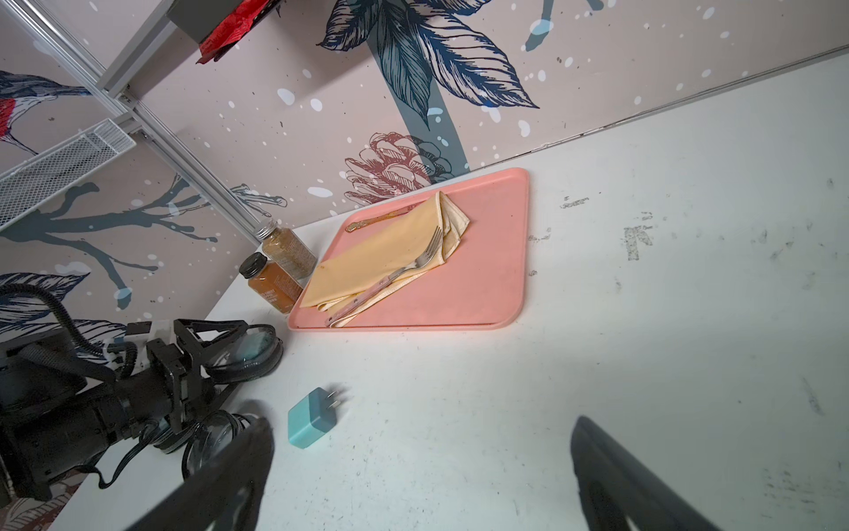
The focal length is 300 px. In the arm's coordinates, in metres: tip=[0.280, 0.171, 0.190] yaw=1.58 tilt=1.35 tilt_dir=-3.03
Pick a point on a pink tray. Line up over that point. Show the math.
Pink tray: at (470, 295)
Going straight down, the gripper lands: below the image
Offset right in the image ≈ -0.019 m
Offset up in the image ≈ 0.209 m
Image right, in the arm's axes = (cos(yaw), sin(yaw)) = (cos(1.58), sin(1.58)) = (-0.009, 1.000)
Image up, in the arm's axes = (-sin(yaw), cos(yaw)) = (-1.000, -0.009)
Move = offset right · image right + offset up · image up = -0.019 · (-0.009, 1.000) + 0.209 · (-1.000, -0.009) = (-0.209, -0.021) m
New position = tip + move = (0.280, 0.171) + (-0.209, -0.021) = (0.071, 0.150) m
Distance to move = √((-0.209)² + (-0.021)²) = 0.210 m
Lined up before moving (within 0.02 m)? 0.210 ≥ 0.02, so no
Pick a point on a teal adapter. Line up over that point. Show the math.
Teal adapter: at (311, 415)
Going straight down, the gripper lands: below the image
Offset right in the image ≈ -0.210 m
Offset up in the image ≈ 0.105 m
Image right, in the arm's axes = (cos(yaw), sin(yaw)) = (cos(1.58), sin(1.58)) = (-0.009, 1.000)
Image up, in the arm's axes = (-sin(yaw), cos(yaw)) = (-1.000, -0.009)
Move = offset right · image right + offset up · image up = -0.210 · (-0.009, 1.000) + 0.105 · (-1.000, -0.009) = (-0.103, -0.211) m
New position = tip + move = (0.280, 0.171) + (-0.103, -0.211) = (0.177, -0.040) m
Distance to move = √((-0.103)² + (-0.211)²) = 0.235 m
Lined up before moving (within 0.02 m)? 0.235 ≥ 0.02, so no
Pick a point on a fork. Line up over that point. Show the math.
Fork: at (426, 257)
Going straight down, the gripper lands: below the image
Offset right in the image ≈ -0.071 m
Offset up in the image ≈ 0.291 m
Image right, in the arm's axes = (cos(yaw), sin(yaw)) = (cos(1.58), sin(1.58)) = (-0.009, 1.000)
Image up, in the arm's axes = (-sin(yaw), cos(yaw)) = (-1.000, -0.009)
Move = offset right · image right + offset up · image up = -0.071 · (-0.009, 1.000) + 0.291 · (-1.000, -0.009) = (-0.290, -0.074) m
New position = tip + move = (0.280, 0.171) + (-0.290, -0.074) = (-0.010, 0.097) m
Distance to move = √((-0.290)² + (-0.074)²) = 0.299 m
Lined up before moving (within 0.02 m)? 0.299 ≥ 0.02, so no
